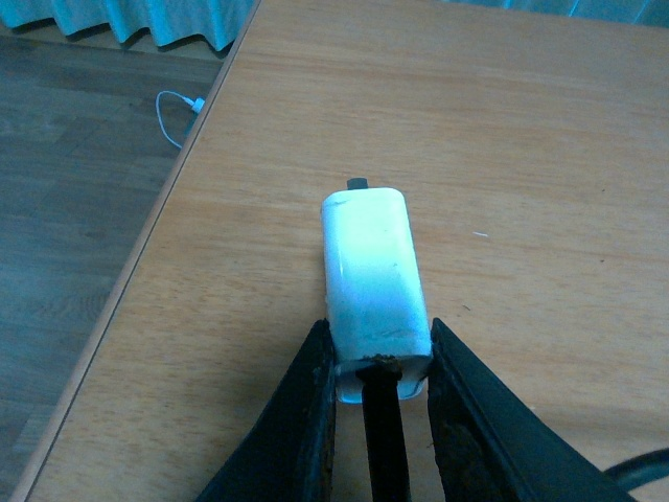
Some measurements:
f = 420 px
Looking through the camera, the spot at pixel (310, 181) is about 188 millimeters away.
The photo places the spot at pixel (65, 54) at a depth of 1163 millimeters.
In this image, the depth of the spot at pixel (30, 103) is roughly 1016 millimeters.
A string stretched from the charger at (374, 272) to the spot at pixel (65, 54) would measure 1434 millimeters.
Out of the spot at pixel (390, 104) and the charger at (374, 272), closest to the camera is the charger at (374, 272).
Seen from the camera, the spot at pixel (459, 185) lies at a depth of 195 millimeters.
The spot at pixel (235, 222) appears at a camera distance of 168 millimeters.
